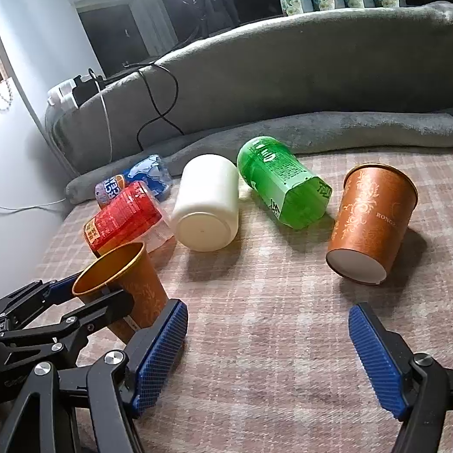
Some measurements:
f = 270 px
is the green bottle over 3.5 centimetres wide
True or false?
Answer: true
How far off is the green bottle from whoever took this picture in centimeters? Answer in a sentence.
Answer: It's 24.7 centimetres away.
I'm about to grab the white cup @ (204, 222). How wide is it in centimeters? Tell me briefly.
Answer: Somewhere near 6.4 centimetres.
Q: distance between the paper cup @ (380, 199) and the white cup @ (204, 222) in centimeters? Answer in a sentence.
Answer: The distance is about 16.2 centimetres.
